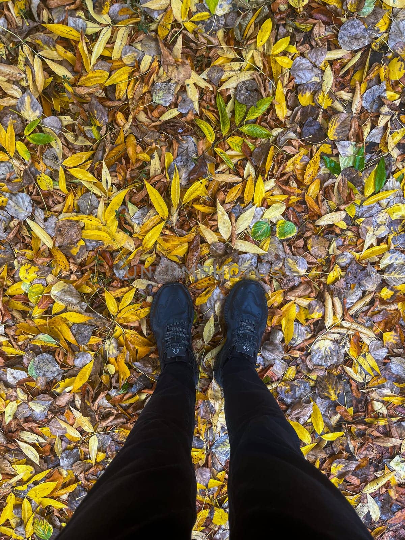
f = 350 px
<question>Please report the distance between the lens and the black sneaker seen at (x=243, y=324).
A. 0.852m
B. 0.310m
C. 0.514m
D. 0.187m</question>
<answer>A</answer>
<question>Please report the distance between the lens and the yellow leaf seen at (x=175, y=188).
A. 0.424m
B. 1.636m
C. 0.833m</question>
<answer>C</answer>
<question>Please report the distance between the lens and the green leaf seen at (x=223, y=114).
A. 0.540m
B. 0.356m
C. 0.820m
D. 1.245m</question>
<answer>C</answer>
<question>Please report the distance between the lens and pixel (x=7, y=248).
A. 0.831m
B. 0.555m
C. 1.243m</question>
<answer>A</answer>
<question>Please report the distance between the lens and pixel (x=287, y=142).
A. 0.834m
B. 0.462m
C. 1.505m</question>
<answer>A</answer>
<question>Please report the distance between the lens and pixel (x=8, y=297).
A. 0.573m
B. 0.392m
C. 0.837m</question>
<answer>C</answer>
